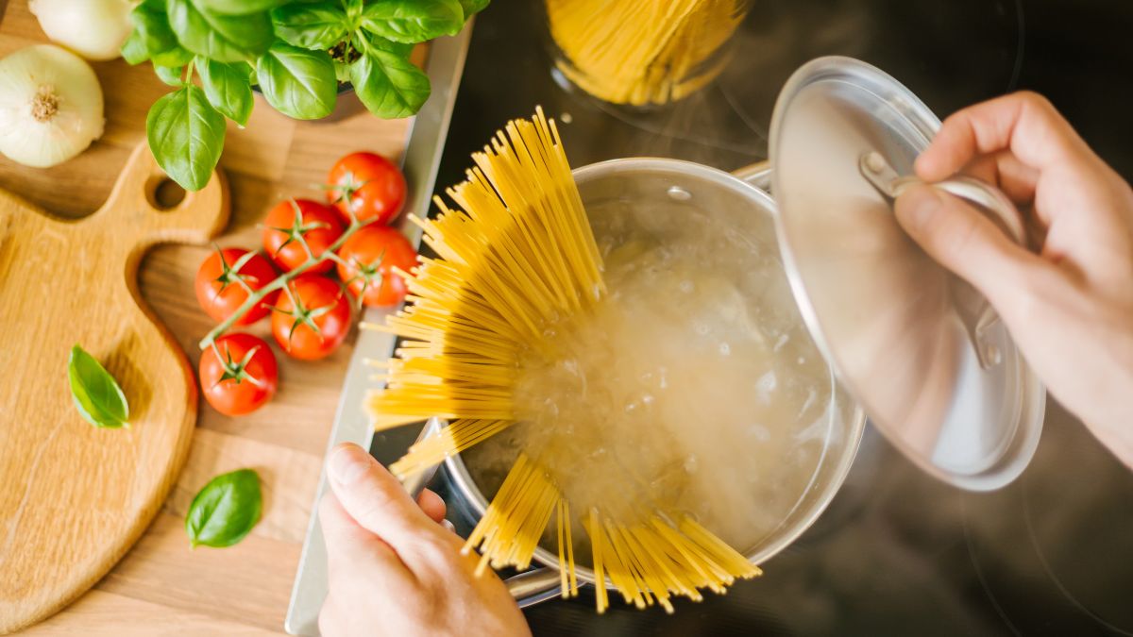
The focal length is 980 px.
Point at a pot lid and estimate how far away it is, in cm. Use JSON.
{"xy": [893, 281], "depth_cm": 39.9}
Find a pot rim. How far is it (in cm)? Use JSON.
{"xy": [767, 209], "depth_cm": 48.3}
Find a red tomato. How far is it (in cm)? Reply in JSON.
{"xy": [376, 264], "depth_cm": 54.5}
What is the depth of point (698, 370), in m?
0.508
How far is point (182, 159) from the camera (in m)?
0.466
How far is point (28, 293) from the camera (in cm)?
55.8
